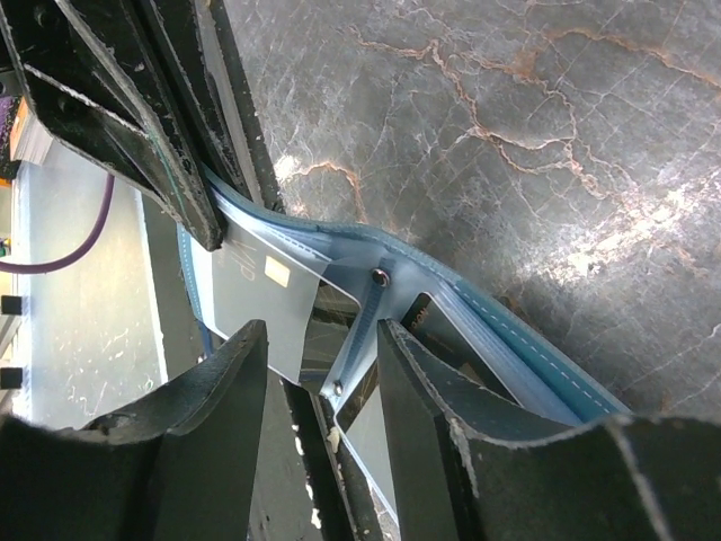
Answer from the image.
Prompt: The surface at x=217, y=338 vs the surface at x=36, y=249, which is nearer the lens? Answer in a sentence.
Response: Between the surface at x=217, y=338 and the surface at x=36, y=249, the one closer to the camera is the surface at x=217, y=338.

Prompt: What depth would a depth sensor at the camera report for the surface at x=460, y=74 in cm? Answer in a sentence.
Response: From the lens, the surface at x=460, y=74 is about 20 centimeters away.

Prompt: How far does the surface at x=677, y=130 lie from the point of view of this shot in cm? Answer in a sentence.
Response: From where the picture was taken, the surface at x=677, y=130 is about 15 centimeters away.

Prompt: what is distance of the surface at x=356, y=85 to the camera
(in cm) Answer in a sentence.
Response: The surface at x=356, y=85 has a depth from the camera of 24 centimeters.

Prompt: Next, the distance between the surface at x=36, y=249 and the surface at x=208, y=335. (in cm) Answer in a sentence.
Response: Between the surface at x=36, y=249 and the surface at x=208, y=335, the distance is 49 centimeters.

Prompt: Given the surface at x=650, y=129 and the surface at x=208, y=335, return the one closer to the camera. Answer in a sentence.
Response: Of the surface at x=650, y=129 and the surface at x=208, y=335, the camera is closer to the surface at x=650, y=129.

